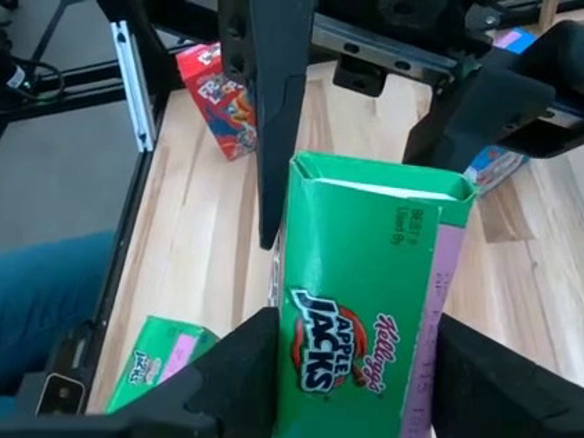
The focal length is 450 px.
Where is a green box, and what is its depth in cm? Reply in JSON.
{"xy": [173, 343], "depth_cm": 28.2}
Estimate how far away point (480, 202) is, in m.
0.42
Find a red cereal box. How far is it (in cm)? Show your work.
Pixel: (220, 96)
Opposite edges: (193, 49), (251, 151)
Size in pixels = √((251 - 193)² + (151 - 49)²) = 117 px
Real size ≈ 12.6 cm
Depth = focal length · real size / size in pixels = 450 · 12.6 / 117 = 48.5 cm
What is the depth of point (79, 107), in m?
0.67
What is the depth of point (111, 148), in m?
1.96
